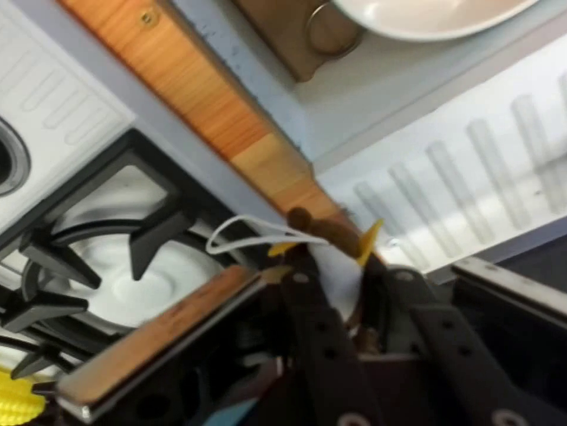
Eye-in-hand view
distance camera the point at 70,315
Roughly is fine. Write numbers in words. twenty-four centimetres
What's the depth of the point at 303,294 in this frame? Roughly is fine. Write numbers in words. twelve centimetres
Relative to the camera, is the point at 489,148 nearer than the point at 387,234? yes
Give me the range from the camera to the point at 220,267. Roughly is fine. Write numbers in words. twenty-two centimetres
